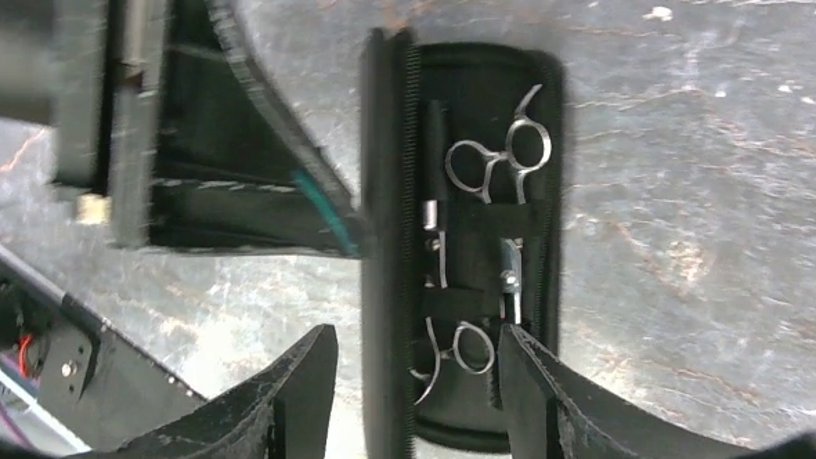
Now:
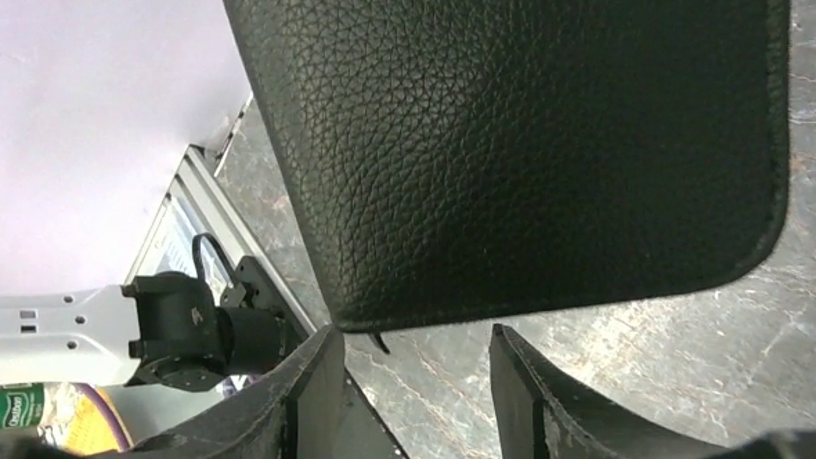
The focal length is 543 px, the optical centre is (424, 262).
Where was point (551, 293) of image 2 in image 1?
moved
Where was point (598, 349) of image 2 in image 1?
hidden
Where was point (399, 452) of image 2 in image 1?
[172, 380]
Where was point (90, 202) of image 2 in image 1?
out of view
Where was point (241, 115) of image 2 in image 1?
out of view
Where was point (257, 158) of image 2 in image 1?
out of view
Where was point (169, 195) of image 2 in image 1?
out of view
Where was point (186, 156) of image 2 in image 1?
out of view
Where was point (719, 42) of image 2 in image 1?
out of view
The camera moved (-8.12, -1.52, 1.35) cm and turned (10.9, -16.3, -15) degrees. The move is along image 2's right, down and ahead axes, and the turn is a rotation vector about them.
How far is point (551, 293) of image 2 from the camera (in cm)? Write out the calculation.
Match in image 1: it moved, so can't triangulate
Depth ≈ 11.3 cm
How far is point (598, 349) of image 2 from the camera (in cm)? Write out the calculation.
Match in image 1: hidden, so can't triangulate
Depth ≈ 33.5 cm
